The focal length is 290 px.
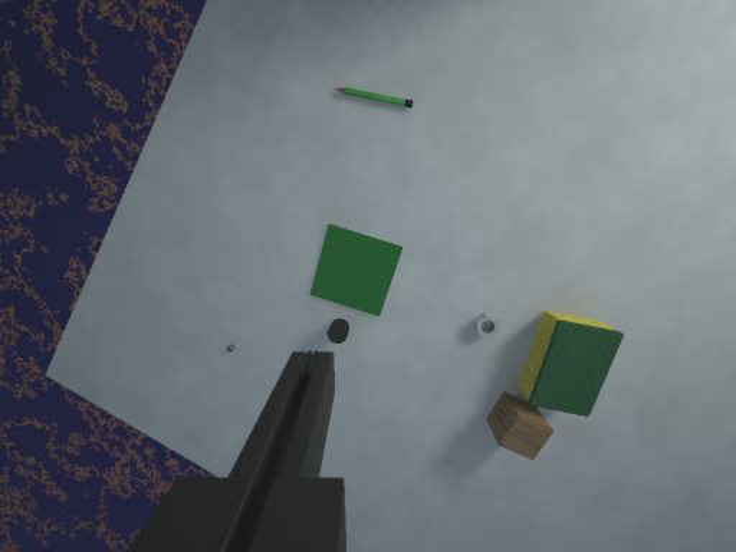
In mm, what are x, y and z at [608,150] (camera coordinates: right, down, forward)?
(265, -138, 322)

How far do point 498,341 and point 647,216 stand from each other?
219 millimetres

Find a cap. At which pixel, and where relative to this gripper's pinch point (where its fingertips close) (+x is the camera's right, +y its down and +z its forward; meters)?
(338, 331), offset (-0.011, 0.023, 0.223)

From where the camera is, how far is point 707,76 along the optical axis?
0.985 ft

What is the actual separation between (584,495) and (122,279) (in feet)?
2.362

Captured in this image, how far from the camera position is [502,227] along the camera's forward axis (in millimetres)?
348

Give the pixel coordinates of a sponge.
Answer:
(568,362)

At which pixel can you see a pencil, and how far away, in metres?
[375, 97], 0.319 metres

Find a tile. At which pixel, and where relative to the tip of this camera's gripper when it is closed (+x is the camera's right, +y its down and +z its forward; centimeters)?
(355, 269), offset (1.1, -5.5, 22.5)

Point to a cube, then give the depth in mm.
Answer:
(519, 426), 353 mm

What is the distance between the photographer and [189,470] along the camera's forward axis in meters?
1.434

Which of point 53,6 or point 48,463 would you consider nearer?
point 53,6

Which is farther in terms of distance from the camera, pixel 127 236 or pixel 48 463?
pixel 48 463

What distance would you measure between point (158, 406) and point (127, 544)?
6.415ft

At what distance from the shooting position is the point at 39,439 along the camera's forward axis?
1.452 metres

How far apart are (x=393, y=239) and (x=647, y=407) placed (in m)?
0.405

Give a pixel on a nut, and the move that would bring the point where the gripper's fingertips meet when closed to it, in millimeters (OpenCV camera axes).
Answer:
(490, 328), offset (182, 20, 227)

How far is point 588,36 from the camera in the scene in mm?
299

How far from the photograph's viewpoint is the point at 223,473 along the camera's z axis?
0.462 metres

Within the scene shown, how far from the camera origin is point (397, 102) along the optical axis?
320 millimetres

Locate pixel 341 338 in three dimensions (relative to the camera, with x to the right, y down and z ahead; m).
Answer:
(-0.034, 0.079, 0.370)

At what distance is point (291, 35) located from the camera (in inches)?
12.49

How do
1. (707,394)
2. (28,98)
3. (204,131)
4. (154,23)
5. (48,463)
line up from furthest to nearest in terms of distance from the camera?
1. (48,463)
2. (28,98)
3. (154,23)
4. (707,394)
5. (204,131)
